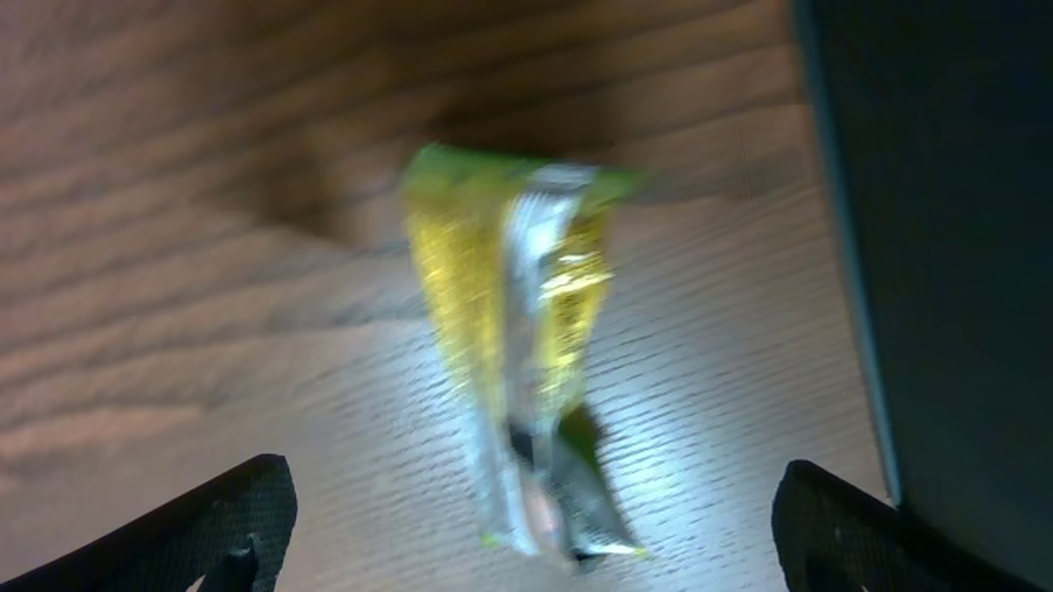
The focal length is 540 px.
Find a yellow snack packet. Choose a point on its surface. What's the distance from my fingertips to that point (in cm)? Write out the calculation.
Where the fingertips would meet: at (525, 485), depth ≈ 9.5 cm
Yellow snack packet: at (505, 219), depth ≈ 11.2 cm
Forward = object depth − fingertip depth = 11.2 − 9.5 = 1.7 cm
Right of the fingertips ≈ -0.4 cm
Down from the fingertips ≈ -5.0 cm
Distance = √(forward² + right² + down²) = √(1.7² + (-0.4)² + (-5.0)²) = 5.3 cm
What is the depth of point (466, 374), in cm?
13.2
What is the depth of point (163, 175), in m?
0.13
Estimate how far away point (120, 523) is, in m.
0.16
